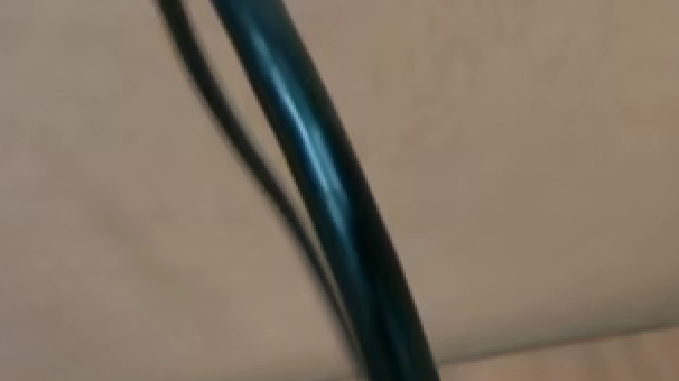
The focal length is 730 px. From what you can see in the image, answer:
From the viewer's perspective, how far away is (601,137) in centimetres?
42.2

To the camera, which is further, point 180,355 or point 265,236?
point 180,355

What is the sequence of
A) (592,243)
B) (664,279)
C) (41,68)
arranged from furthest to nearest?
(664,279) → (592,243) → (41,68)

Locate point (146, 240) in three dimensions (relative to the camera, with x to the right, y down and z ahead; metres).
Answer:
(-0.101, 0.027, 0.420)

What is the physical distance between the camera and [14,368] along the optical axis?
0.48m

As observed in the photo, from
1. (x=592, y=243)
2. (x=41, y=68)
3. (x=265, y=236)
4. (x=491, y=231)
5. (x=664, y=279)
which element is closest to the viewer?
(x=41, y=68)

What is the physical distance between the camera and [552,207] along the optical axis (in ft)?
1.53

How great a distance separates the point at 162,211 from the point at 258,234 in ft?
0.18

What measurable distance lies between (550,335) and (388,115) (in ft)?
1.03

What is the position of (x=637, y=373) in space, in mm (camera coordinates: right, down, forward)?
(258, 159, 596)

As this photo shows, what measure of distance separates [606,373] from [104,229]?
1.370 ft

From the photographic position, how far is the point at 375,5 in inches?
12.63

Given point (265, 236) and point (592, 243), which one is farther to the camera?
point (592, 243)

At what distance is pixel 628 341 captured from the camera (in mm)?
619

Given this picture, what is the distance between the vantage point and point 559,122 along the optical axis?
15.93 inches

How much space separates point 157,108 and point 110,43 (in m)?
0.04

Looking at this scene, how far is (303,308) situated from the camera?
50.0 cm

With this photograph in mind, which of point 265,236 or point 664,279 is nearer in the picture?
point 265,236

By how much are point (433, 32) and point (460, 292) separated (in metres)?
0.23

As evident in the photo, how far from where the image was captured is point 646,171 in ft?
1.50

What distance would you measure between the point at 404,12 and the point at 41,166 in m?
0.18

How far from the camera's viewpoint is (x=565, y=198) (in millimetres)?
460

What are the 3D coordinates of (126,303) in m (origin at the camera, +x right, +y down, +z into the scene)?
(-0.122, 0.067, 0.458)
